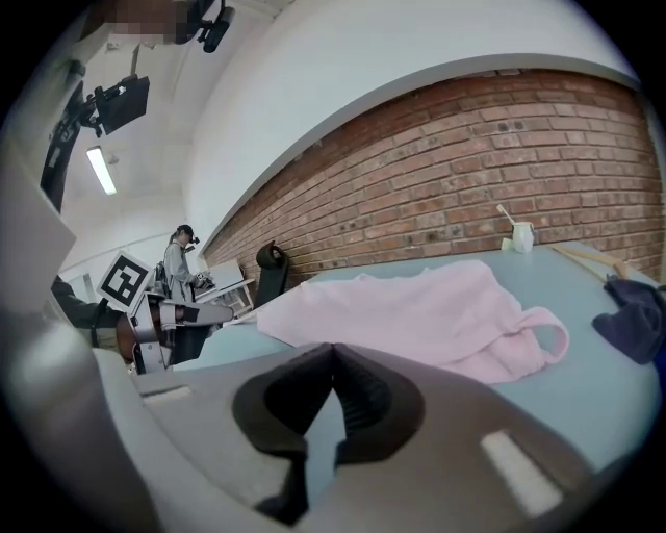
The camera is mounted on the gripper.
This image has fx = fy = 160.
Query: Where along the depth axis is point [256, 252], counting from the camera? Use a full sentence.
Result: The z-distance from the camera to point [256, 252] is 136.1 cm.
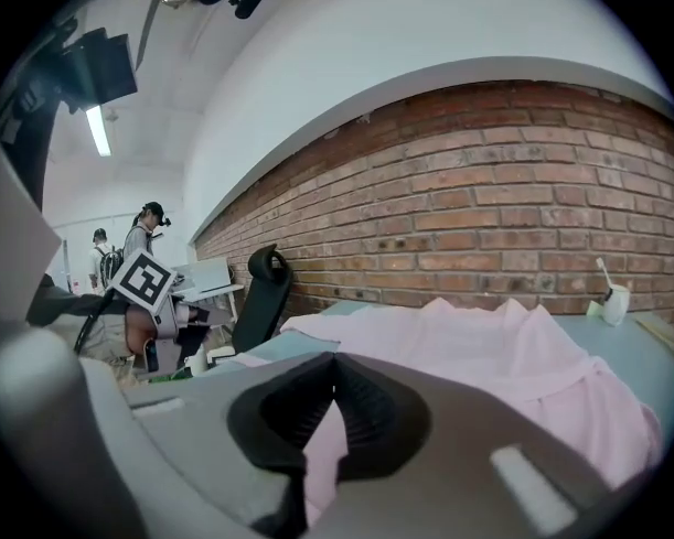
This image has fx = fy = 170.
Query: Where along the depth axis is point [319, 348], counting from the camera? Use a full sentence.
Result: The z-distance from the camera to point [319, 348] is 35.5 cm.
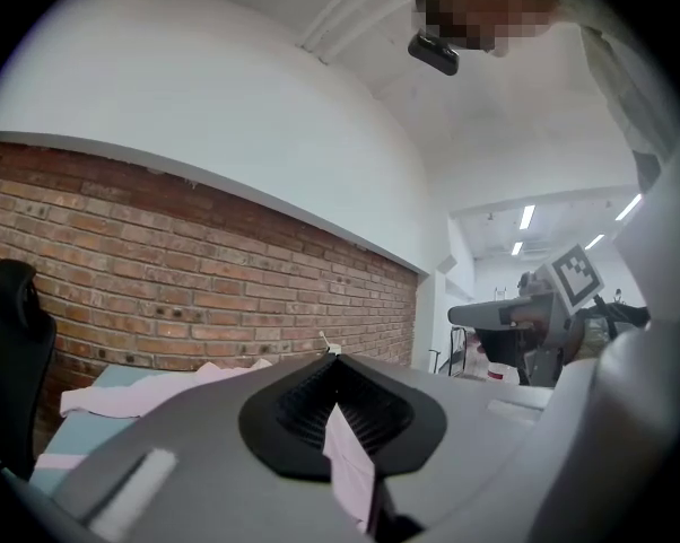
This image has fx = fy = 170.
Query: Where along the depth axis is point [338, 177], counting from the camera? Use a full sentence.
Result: The z-distance from the camera to point [338, 177] is 79.4 cm.
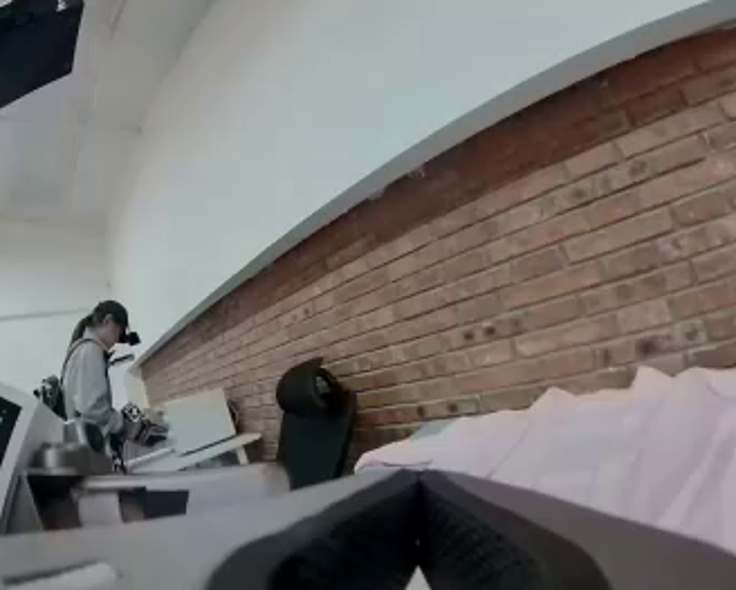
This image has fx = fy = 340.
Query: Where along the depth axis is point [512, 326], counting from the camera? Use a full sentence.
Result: The z-distance from the camera to point [512, 326] is 74.6 cm.
